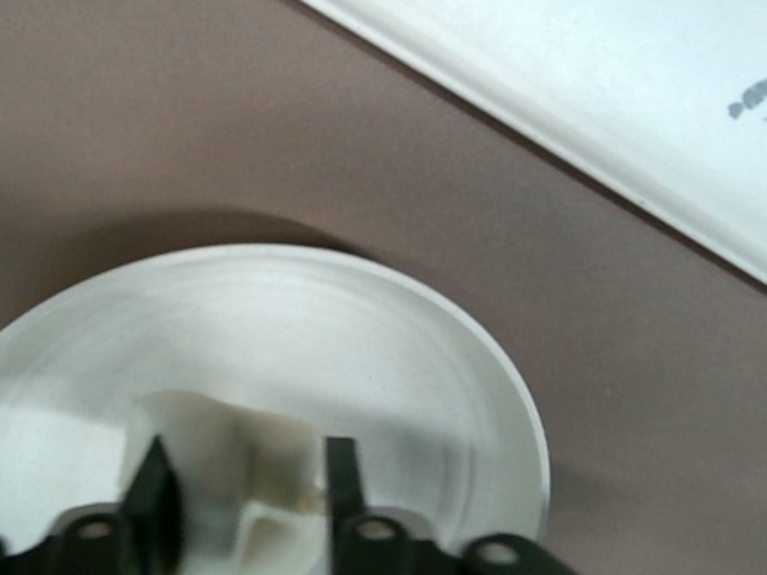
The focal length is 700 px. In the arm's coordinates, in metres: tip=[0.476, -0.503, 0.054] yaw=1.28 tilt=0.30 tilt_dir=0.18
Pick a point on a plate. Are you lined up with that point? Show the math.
Plate: at (254, 341)
Spot straight below the gripper: (251, 504)
Offset right in the picture ≈ 0.006 m
Offset up in the picture ≈ 0.016 m
Picture right, in the arm's axes = (cos(yaw), sin(yaw)) = (cos(1.28), sin(1.28)) = (0.287, 0.958)
Picture up, in the arm's axes = (-sin(yaw), cos(yaw)) = (-0.958, 0.287)
Move = offset right × picture right + offset up × picture up = 0.006 × (0.287, 0.958) + 0.016 × (-0.958, 0.287) = (-0.014, 0.010) m
Target = tip + move = (0.476, -0.503) + (-0.014, 0.010) = (0.462, -0.493) m
Length of the move = √((-0.014)² + 0.010²) = 0.017 m
Lined up (within 0.02 m)? 0.017 < 0.02, so yes
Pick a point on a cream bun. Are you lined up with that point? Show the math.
Cream bun: at (252, 523)
Spot straight below the gripper: (251, 504)
Offset right in the picture ≈ -0.001 m
Offset up in the picture ≈ 0.014 m (measured parallel to the ground, though from here the point appears below the landing spot)
Picture right, in the arm's axes = (cos(yaw), sin(yaw)) = (cos(1.28), sin(1.28)) = (0.287, 0.958)
Picture up, in the arm's axes = (-sin(yaw), cos(yaw)) = (-0.958, 0.287)
Move = offset right × picture right + offset up × picture up = -0.001 × (0.287, 0.958) + 0.014 × (-0.958, 0.287) = (-0.014, 0.003) m
Target = tip + move = (0.476, -0.503) + (-0.014, 0.003) = (0.462, -0.500) m
Length of the move = √((-0.014)² + 0.003²) = 0.014 m
Lined up (within 0.02 m)? 0.014 < 0.02, so yes
